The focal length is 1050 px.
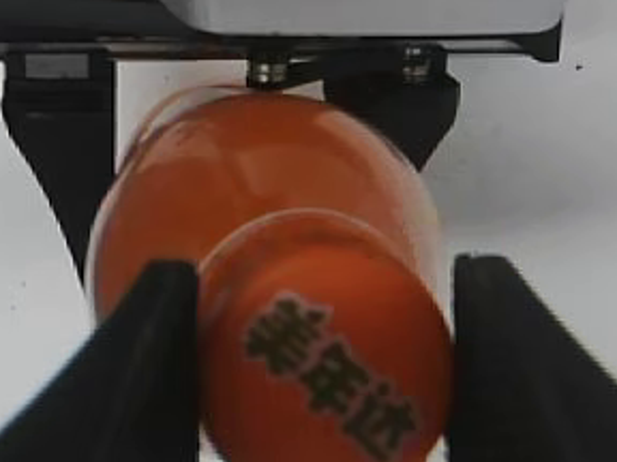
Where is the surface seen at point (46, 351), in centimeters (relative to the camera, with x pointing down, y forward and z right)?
(3.9, 35.4, -8.6)

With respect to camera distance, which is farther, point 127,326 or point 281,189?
point 281,189

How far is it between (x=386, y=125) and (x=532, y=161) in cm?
13.6

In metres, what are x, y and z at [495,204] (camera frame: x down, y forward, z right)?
(-0.009, 0.368, 0.066)

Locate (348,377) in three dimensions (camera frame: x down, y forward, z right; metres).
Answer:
(0.015, 0.113, 0.004)

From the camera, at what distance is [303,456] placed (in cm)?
11.5

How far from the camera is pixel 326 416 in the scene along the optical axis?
11.4 centimetres

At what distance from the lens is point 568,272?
372mm

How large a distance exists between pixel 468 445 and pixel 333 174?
5.8cm

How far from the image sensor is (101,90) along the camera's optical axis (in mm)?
234

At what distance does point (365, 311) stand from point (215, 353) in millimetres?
17

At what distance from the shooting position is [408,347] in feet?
0.369

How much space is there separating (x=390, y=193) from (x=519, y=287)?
5.4 centimetres

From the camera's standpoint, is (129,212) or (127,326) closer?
(127,326)

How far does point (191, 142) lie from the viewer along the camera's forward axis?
170 millimetres

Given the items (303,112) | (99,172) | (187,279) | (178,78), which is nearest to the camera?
(187,279)

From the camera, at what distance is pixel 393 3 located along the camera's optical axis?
15.7 cm

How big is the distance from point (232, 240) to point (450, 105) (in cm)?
13.0

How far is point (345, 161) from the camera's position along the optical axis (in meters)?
0.161

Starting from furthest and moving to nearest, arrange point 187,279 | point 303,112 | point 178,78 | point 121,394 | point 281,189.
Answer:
point 178,78, point 303,112, point 281,189, point 187,279, point 121,394

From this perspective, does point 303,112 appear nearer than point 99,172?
Yes

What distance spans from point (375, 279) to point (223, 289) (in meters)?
0.017

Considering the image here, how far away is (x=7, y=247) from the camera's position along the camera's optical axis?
0.347 m
